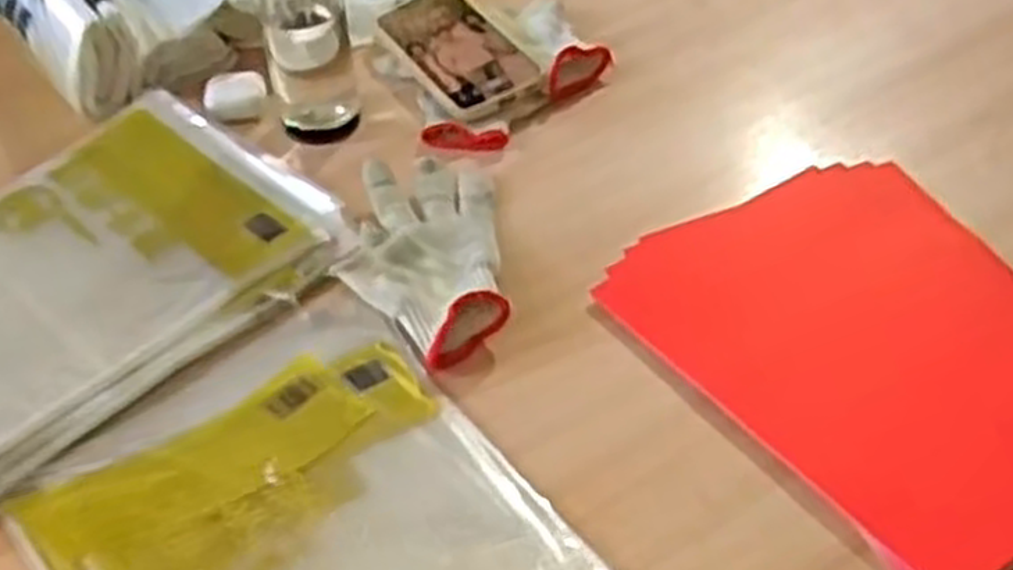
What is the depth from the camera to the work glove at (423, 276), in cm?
72.9
